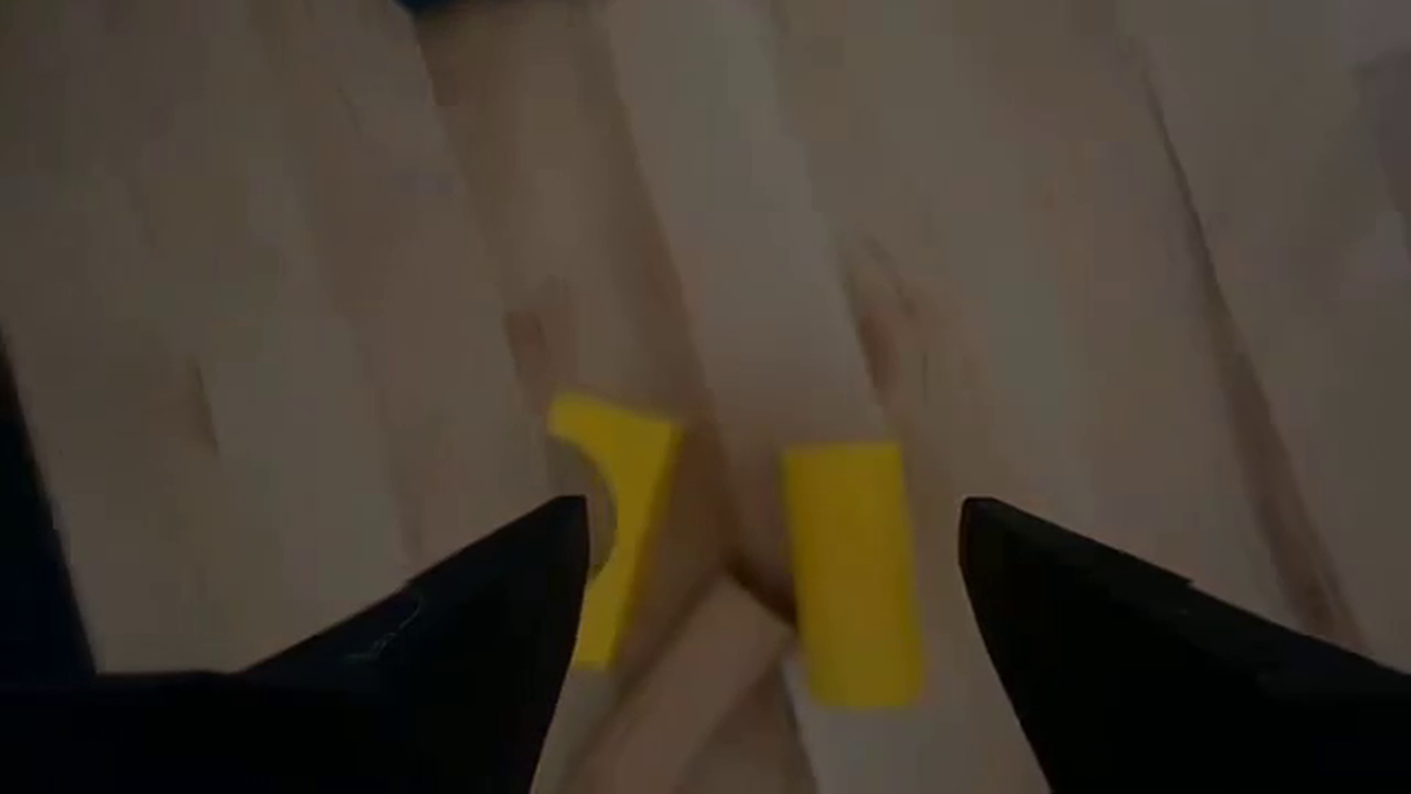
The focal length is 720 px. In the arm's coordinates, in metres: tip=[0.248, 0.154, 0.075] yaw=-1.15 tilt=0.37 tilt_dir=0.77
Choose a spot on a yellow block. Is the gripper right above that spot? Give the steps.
Yellow block: pixel (845, 486)
Going straight down, the gripper lands at: (791, 474)
Error right in the image ≈ 0.013 m
Error up in the image ≈ -0.001 m
Image right, in the arm's axes = (cos(yaw), sin(yaw)) = (cos(-1.15), sin(-1.15)) = (0.408, -0.913)
Image up, in the arm's axes = (-sin(yaw), cos(yaw)) = (0.913, 0.408)
Move = error right × image right + error up × image up = 0.013 × (0.408, -0.913) + (-0.001) × (0.913, 0.408) = (0.004, -0.012) m
Target = tip + move = (0.248, 0.154) + (0.004, -0.012) = (0.252, 0.142) m
Distance to move = √(0.004² + (-0.012)²) = 0.013 m
Lined up (within 0.02 m)? 0.013 < 0.02, so yes
